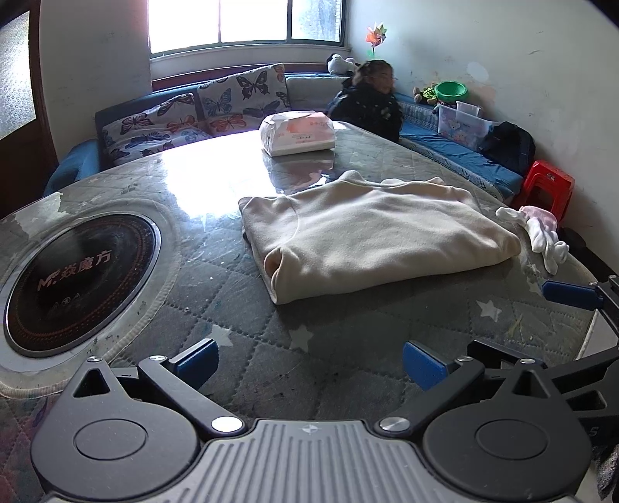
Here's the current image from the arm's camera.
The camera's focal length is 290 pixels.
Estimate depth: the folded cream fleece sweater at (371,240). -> ~9.7 inches.
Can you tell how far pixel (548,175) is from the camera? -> ~46.6 inches.
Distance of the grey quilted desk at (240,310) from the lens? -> ~8.5 inches.
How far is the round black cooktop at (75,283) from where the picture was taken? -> ~9.2 inches.
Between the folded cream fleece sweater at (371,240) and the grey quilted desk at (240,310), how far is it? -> ~4.9 inches.
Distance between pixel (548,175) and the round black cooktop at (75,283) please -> ~77.9 inches.
